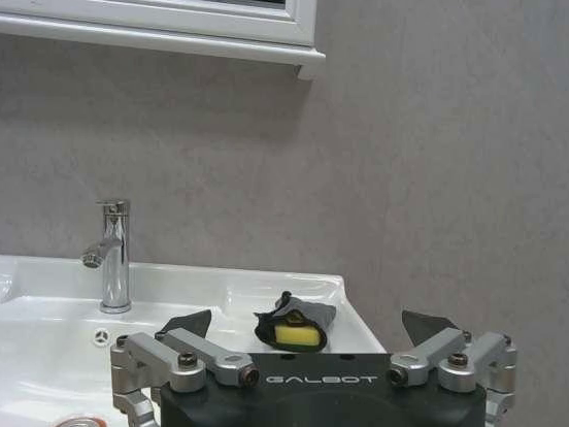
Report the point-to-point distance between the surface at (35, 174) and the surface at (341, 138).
55.6 cm
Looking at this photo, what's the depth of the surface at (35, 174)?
71.3 cm
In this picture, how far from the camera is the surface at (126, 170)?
72.6 cm
